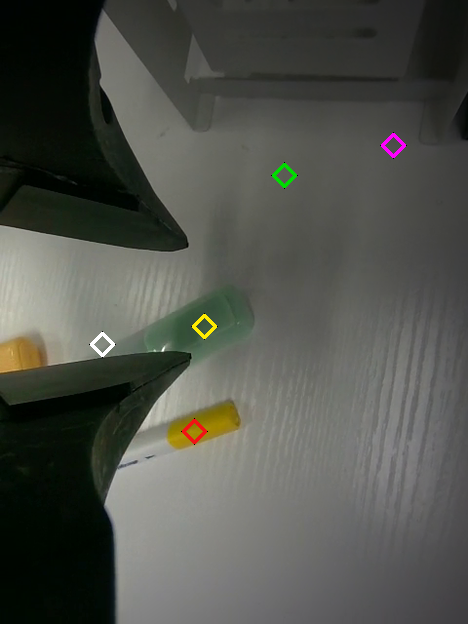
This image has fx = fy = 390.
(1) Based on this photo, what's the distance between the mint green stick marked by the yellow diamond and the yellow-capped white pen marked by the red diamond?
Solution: 46 mm
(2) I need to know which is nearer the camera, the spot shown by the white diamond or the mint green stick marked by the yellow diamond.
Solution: the mint green stick marked by the yellow diamond
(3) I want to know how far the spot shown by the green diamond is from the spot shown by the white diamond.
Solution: 117 mm
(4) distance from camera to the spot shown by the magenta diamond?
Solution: 155 mm
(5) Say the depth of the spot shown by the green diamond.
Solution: 168 mm
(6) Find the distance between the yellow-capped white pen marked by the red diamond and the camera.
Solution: 166 mm
